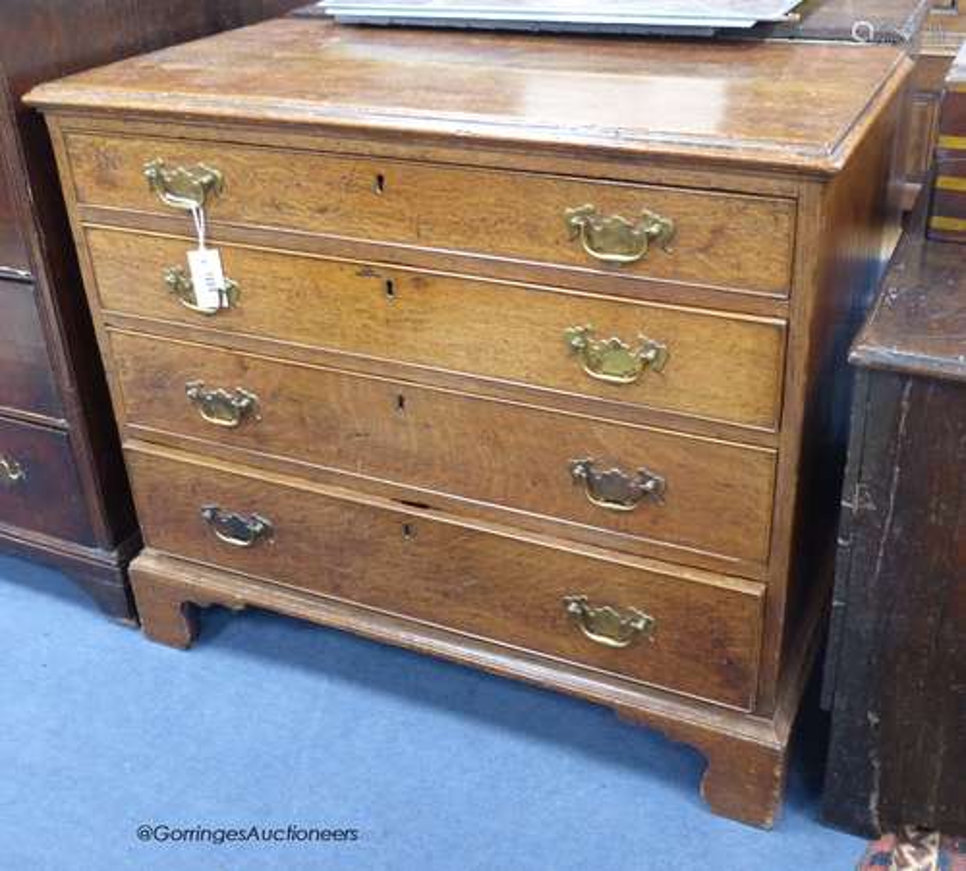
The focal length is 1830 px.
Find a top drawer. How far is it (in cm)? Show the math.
Position in the image: (462, 209)
Edges: (74, 163), (787, 250)
Span in the image = √((787 - 74)² + (250 - 163)²) = 718 px
Physical span ≈ 78.1 cm
Depth = focal length × physical span / span in the image = 1830 × 78.1 / 718 = 199.1 cm
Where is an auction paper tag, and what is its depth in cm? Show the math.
Position in the image: (207, 277)
Edges: (201, 248), (211, 308)
Span in the image = √((211 - 201)² + (308 - 248)²) = 61 px
Physical span ≈ 7.2 cm
Depth = focal length × physical span / span in the image = 1830 × 7.2 / 61 = 216.0 cm
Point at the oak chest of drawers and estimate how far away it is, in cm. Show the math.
Position in the image: (497, 346)
Edges: (64, 184), (837, 470)
Span in the image = √((837 - 64)² + (470 - 184)²) = 824 px
Physical span ≈ 94.9 cm
Depth = focal length × physical span / span in the image = 1830 × 94.9 / 824 = 210.8 cm
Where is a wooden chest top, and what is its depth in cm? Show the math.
Position in the image: (511, 89)
Edges: (39, 89), (881, 97)
Span in the image = √((881 - 39)² + (97 - 89)²) = 842 px
Physical span ≈ 95.0 cm
Depth = focal length × physical span / span in the image = 1830 × 95.0 / 842 = 206.5 cm
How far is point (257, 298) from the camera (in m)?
2.182
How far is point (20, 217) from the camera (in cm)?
228.9
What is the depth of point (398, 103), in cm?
201.5
